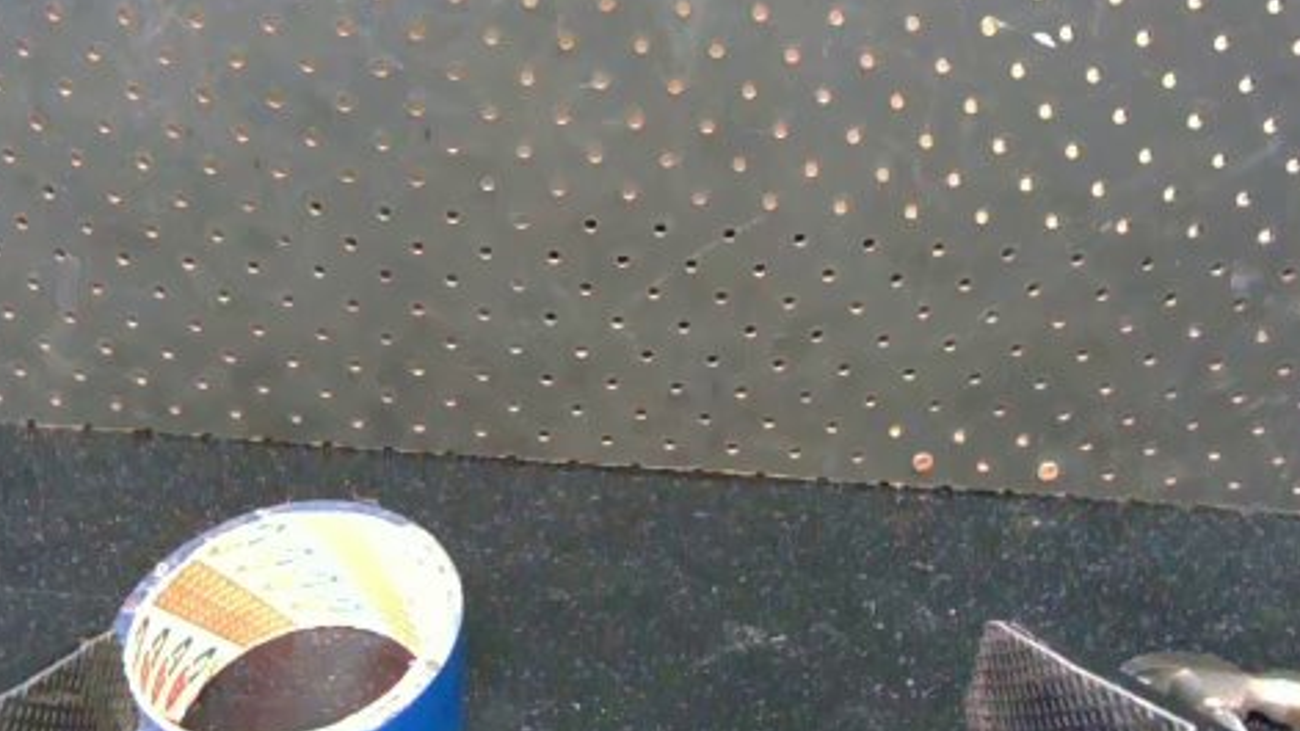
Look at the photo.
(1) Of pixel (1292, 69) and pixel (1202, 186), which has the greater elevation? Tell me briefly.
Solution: Pixel (1292, 69) is higher.
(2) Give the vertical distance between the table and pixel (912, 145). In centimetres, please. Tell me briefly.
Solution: It's 13.8 cm up.
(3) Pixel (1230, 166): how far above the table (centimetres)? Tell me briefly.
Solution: It's 13.7 cm up.
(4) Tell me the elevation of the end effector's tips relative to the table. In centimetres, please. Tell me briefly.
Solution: I'd estimate 15.3 cm.
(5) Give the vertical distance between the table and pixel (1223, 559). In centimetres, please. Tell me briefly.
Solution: Its height is 0.0 cm.
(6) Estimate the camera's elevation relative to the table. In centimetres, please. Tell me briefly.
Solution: It's 23.1 cm up.
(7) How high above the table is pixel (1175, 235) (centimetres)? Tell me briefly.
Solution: Its height is 11.2 cm.
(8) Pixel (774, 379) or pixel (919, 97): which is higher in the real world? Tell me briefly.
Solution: It's pixel (919, 97).
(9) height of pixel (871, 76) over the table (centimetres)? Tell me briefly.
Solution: Its height is 16.0 cm.
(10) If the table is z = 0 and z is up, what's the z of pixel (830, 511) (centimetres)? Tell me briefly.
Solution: It's 0.0 cm up.
